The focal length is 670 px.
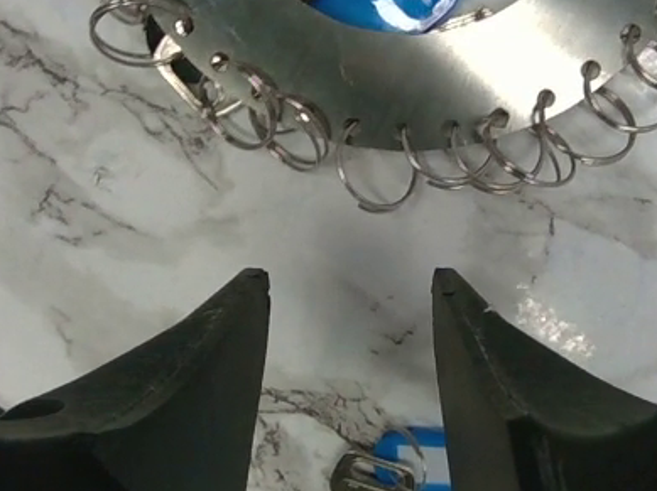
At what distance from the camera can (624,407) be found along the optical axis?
72mm

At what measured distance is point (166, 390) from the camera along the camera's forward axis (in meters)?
0.086

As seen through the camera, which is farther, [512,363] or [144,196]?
[144,196]

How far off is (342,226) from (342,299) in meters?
0.021

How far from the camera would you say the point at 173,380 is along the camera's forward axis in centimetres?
8.9

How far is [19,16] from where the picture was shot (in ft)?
0.560

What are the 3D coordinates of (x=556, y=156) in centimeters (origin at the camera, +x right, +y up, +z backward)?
(5.5, 2.2, -15.7)

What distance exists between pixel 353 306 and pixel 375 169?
0.127 feet

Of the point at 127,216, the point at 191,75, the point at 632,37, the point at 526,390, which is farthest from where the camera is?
the point at 127,216

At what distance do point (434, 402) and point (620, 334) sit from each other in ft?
0.176

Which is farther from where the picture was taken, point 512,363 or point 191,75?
point 191,75

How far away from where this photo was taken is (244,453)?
4.91 inches

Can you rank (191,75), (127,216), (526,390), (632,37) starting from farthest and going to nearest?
(127,216) > (191,75) > (632,37) > (526,390)

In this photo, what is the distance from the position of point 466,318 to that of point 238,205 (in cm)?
8.6

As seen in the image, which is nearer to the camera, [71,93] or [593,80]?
[593,80]

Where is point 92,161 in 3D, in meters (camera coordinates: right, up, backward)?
(-0.063, 0.023, -0.181)

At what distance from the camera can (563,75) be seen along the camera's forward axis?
0.146m

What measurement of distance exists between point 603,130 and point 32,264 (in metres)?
0.160

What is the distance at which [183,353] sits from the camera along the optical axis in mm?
100

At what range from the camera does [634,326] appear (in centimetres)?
16.8

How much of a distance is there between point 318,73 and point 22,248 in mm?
104

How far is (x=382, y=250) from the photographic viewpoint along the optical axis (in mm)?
174

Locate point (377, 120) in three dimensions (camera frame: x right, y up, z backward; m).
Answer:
(0.012, 0.029, -0.153)
